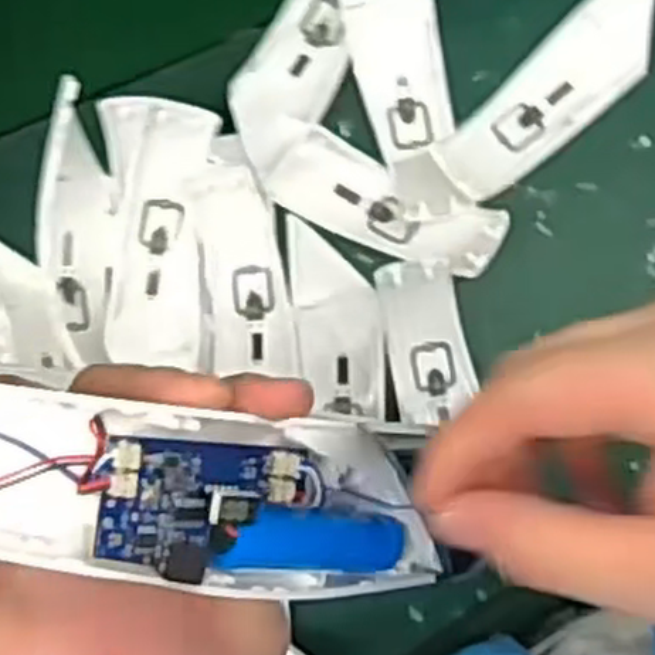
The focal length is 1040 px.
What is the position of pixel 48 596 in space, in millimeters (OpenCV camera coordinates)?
(-66, 64, 248)

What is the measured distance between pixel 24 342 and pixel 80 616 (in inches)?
15.52

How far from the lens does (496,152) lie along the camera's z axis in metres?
0.609

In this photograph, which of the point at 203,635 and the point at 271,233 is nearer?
the point at 203,635

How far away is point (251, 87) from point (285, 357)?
0.159 m

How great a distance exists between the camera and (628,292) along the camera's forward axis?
61.5 cm

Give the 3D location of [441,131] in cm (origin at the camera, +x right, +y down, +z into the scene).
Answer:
(6.8, -11.7, 62.4)

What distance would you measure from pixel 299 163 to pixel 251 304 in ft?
0.305

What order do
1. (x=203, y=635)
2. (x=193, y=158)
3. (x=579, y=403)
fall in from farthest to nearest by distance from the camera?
(x=193, y=158) → (x=203, y=635) → (x=579, y=403)

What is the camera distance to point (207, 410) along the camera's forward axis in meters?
0.276

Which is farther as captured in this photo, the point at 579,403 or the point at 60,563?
the point at 60,563

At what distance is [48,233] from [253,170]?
4.84 inches

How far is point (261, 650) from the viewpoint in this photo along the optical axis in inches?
11.10

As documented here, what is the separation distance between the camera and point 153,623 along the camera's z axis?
0.834ft

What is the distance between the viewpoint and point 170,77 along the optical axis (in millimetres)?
622

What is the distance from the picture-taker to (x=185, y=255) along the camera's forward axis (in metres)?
0.613

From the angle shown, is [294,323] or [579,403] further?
[294,323]

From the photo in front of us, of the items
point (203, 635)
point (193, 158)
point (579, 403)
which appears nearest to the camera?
point (579, 403)

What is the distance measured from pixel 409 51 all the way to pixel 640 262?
185 mm

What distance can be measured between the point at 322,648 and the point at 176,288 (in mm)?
227

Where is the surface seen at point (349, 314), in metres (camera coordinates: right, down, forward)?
(0.013, -0.008, 0.600)

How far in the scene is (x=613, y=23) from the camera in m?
0.615

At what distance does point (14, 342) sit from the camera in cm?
60.1
